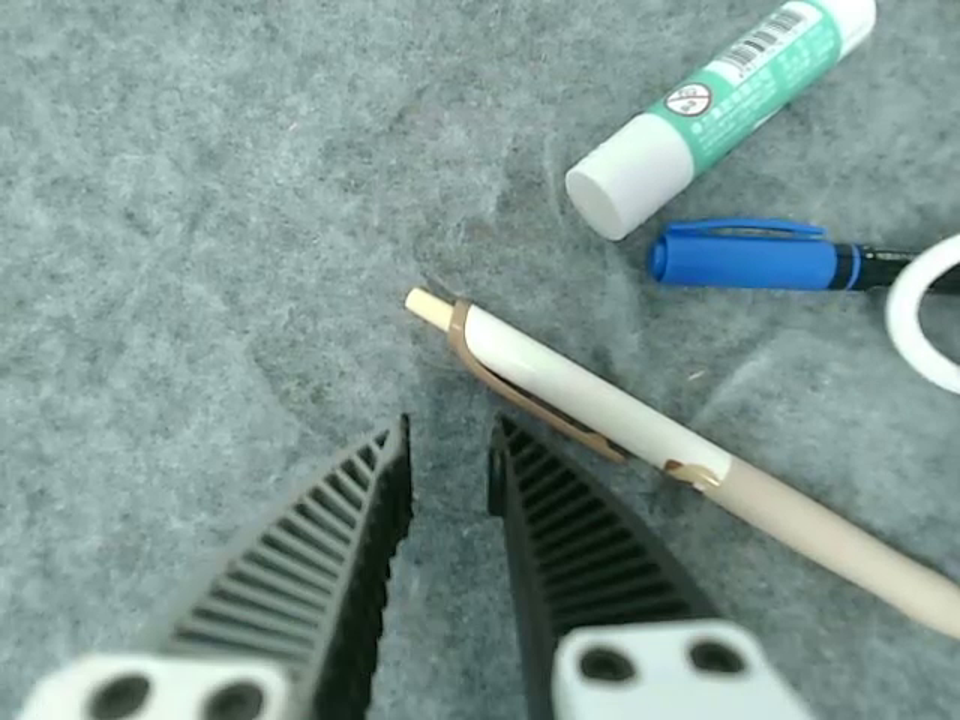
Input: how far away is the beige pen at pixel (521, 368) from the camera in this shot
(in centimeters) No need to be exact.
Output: Around 15 centimeters.
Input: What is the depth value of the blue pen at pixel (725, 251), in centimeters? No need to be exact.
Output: It's about 16 centimeters away.
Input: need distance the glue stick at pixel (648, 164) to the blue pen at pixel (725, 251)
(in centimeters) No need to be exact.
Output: It's about 3 centimeters.
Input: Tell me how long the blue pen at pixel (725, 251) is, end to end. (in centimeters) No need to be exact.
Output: close to 6 centimeters
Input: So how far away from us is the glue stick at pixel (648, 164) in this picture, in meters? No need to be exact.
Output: The glue stick at pixel (648, 164) sits about 0.16 meters away.
